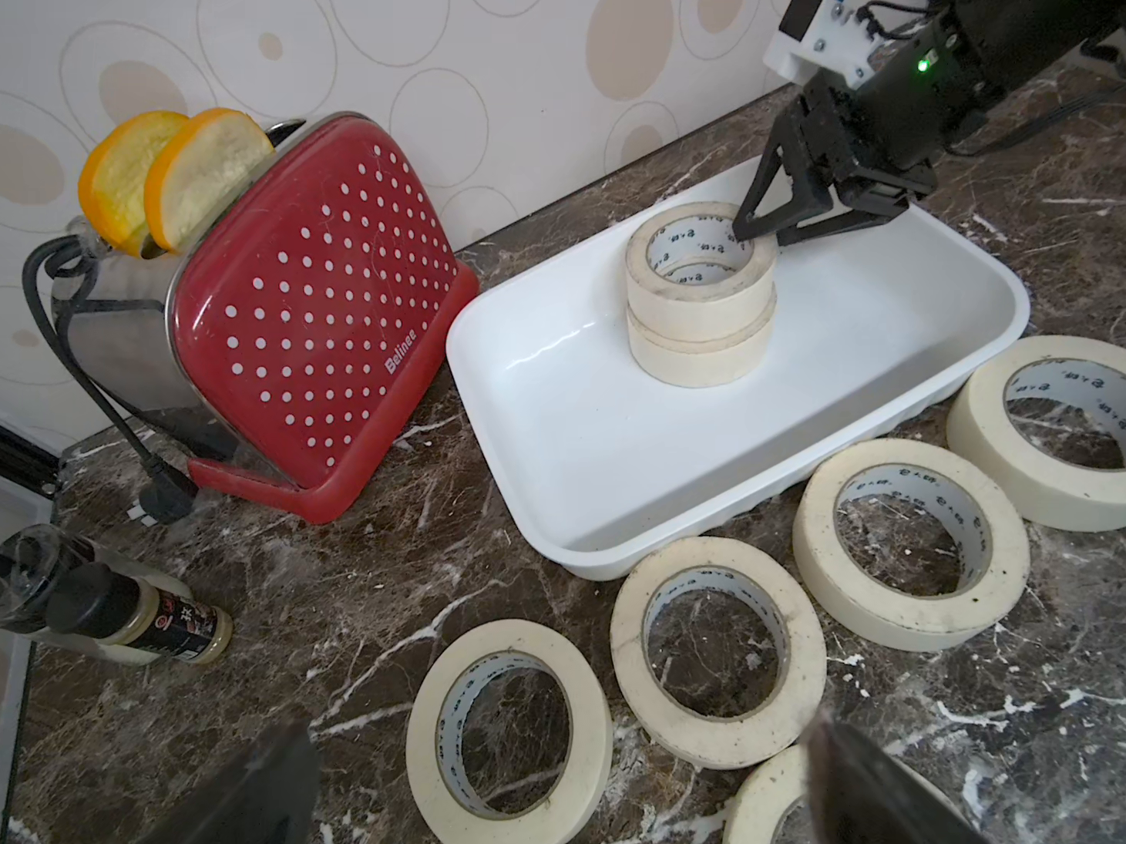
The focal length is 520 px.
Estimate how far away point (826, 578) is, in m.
0.30
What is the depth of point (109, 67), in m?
0.41
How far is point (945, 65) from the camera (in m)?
0.28
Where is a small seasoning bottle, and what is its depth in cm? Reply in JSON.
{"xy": [105, 605], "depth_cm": 31.1}
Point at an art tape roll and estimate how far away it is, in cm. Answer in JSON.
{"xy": [491, 836], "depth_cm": 26.5}
